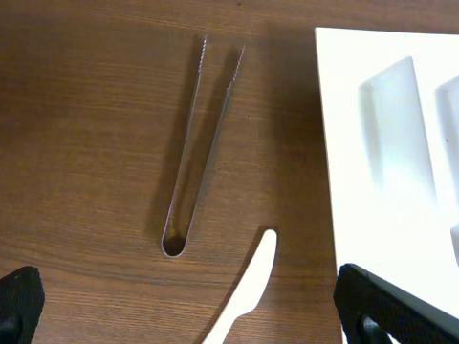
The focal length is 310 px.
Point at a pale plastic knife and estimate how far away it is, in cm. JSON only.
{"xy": [244, 300], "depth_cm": 27.3}
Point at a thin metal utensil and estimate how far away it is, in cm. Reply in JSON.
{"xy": [172, 240], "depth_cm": 28.6}
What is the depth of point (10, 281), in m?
0.08
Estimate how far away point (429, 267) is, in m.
0.25
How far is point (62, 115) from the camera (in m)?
0.31
